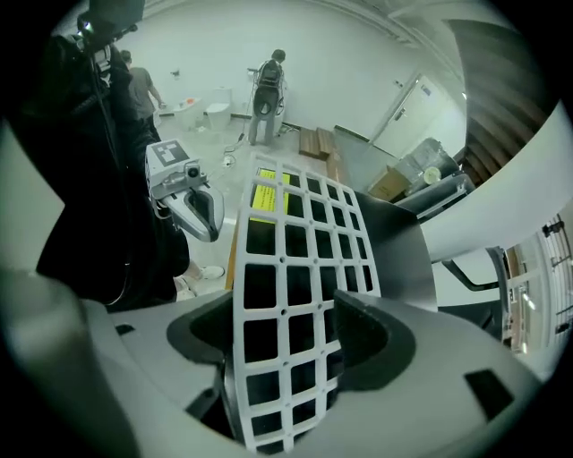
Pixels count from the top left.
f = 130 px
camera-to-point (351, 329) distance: 0.06 meters
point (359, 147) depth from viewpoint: 2.47 meters
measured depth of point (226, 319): 0.07 meters
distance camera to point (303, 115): 2.41 meters
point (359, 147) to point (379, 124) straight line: 0.75 meters
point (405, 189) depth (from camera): 1.39 meters
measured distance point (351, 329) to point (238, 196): 1.83 meters
